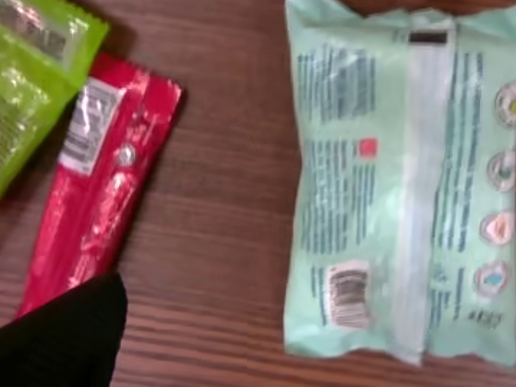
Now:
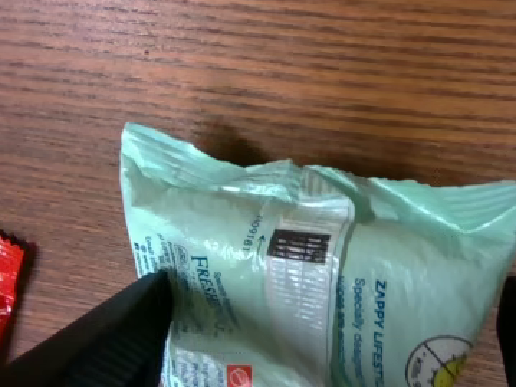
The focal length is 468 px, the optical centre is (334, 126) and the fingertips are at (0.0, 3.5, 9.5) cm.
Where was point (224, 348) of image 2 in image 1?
[358, 128]
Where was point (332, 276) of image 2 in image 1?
[452, 52]
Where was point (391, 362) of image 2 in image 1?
[486, 99]
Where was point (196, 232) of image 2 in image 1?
[354, 38]
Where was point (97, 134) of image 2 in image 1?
[247, 3]
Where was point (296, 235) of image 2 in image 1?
[425, 34]
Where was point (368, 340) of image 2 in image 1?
[471, 88]
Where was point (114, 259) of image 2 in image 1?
[247, 100]
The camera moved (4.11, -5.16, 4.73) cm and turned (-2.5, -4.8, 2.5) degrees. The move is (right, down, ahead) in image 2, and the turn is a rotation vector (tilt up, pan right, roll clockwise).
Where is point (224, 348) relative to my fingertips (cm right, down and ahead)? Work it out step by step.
In image 1: (358, 128)
Lens distortion: small
Without the rotation = (358, 128) rotated by (2.5, 4.8, -2.5) degrees = (397, 106)
Parallax in y = 106 - 348 = -242 px
Pixels from centre = 106 - 126 = -20 px
Depth = (focal length × move down - pixels from centre × move ahead) / parallax = (468 × (-5.16) - (-20) × 4.73) / (-242) = (-2414.88 - (-94.6)) / (-242) = -2320.28 / (-242) = 9.6 cm
Right of the camera = (x - centre x) × depth / focal length = (224 - 334) × 9.6 / 468 = -2.3 cm
Down from the camera = (y - centre y) × depth / focal length = (348 - 126) × 9.6 / 468 = 4.6 cm
From the fingertips = (right, down, depth) - fingertips = (-2.3, 4.6, 9.6) - (0.0, 3.5, 9.5) = (-2.3, 1.1, 0.1) cm
Between the fingers? maybe
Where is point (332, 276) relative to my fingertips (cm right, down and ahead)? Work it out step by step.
In image 1: (452, 52)
Lens distortion: small
Without the rotation = (452, 52) rotated by (2.5, 4.8, -2.5) degrees = (492, 23)
Parallax in y = 23 - 276 = -253 px
Pixels from centre = 23 - 126 = -103 px
Depth = (focal length × move down - pixels from centre × move ahead) / parallax = (468 × (-5.16) - (-103) × 4.73) / (-253) = (-2414.88 - (-487.19)) / (-253) = -1927.69 / (-253) = 7.6 cm
Right of the camera = (x - centre x) × depth / focal length = (332 - 334) × 7.6 / 468 = 0.0 cm
Down from the camera = (y - centre y) × depth / focal length = (276 - 126) × 7.6 / 468 = 2.4 cm
From the fingertips = (right, down, depth) - fingertips = (0.0, 2.4, 7.6) - (0.0, 3.5, 9.5) = (0.0, -1.1, -1.9) cm
Between the fingers? maybe
